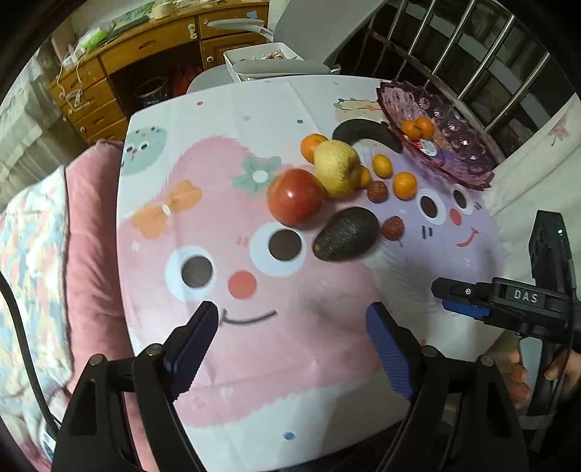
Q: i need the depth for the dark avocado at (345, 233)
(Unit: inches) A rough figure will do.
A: About 9 inches from the camera.
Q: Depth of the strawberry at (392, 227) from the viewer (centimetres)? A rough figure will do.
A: I'd say 27 centimetres.
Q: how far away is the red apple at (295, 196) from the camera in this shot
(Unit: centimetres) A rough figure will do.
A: 23 centimetres.
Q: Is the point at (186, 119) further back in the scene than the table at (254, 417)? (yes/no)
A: yes
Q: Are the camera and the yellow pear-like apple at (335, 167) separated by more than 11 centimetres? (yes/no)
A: yes
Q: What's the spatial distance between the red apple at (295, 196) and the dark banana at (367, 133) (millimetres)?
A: 213 millimetres
